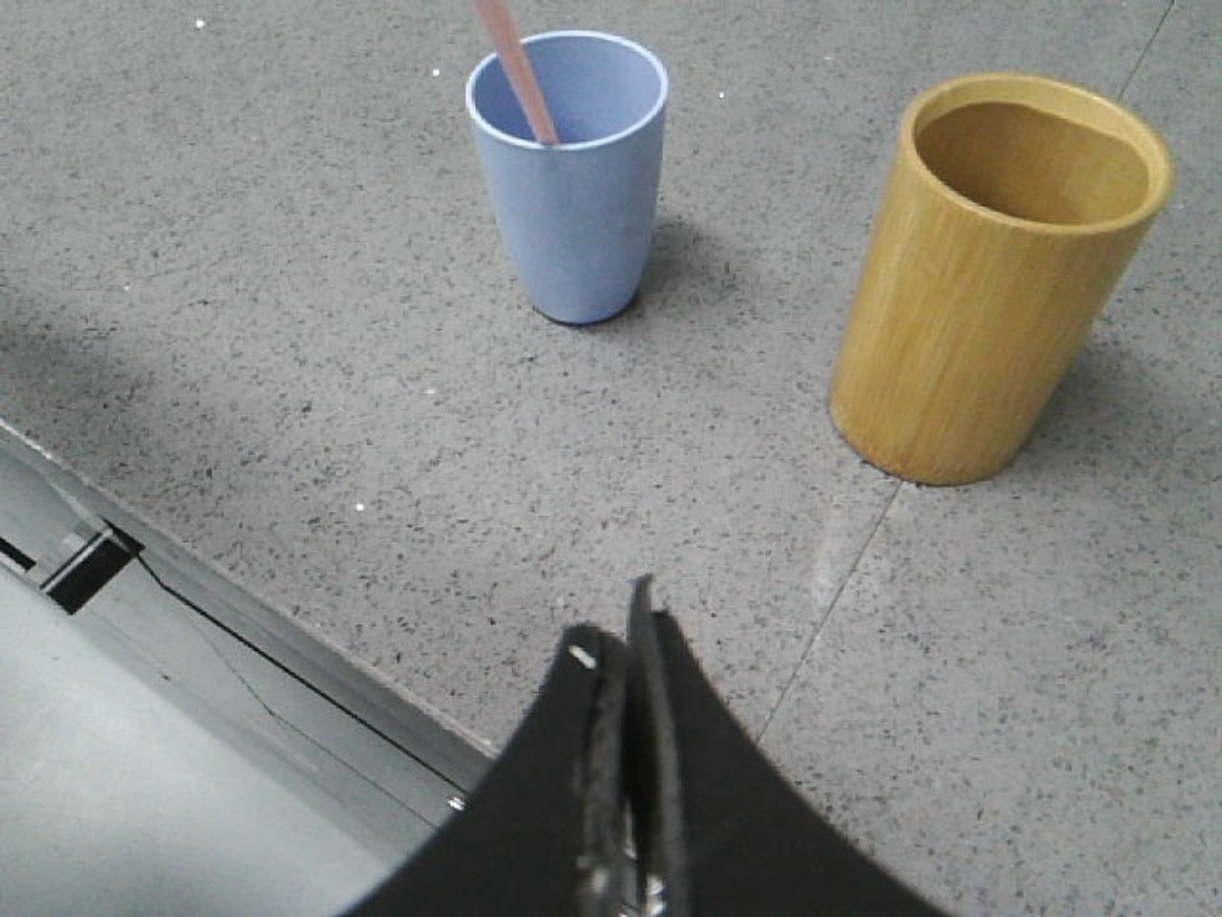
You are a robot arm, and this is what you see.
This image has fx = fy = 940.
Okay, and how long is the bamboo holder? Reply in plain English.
The longest measurement of the bamboo holder is around 5.8 in.

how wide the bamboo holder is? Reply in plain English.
The real-world width of the bamboo holder is close to 3.1 in.

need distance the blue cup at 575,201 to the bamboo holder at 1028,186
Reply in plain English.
Between the blue cup at 575,201 and the bamboo holder at 1028,186, the distance is 6.5 in.

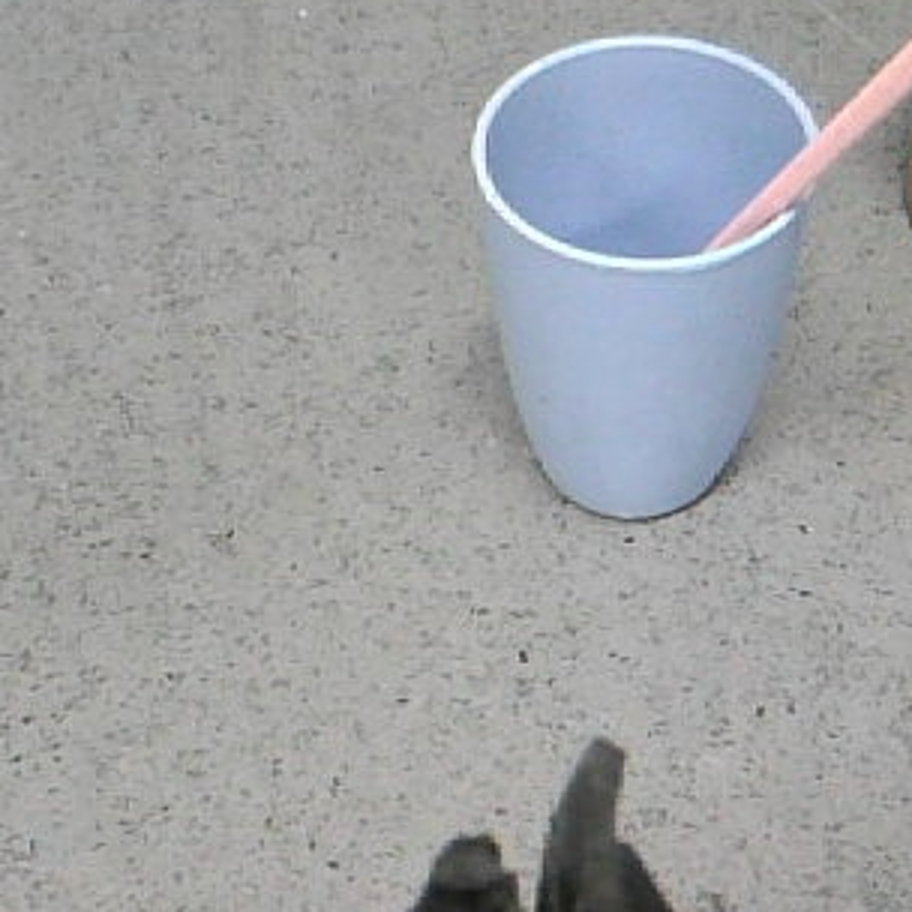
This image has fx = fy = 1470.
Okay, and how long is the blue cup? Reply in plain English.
The longest measurement of the blue cup is around 4.7 in.

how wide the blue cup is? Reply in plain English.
The real-world width of the blue cup is close to 2.8 in.

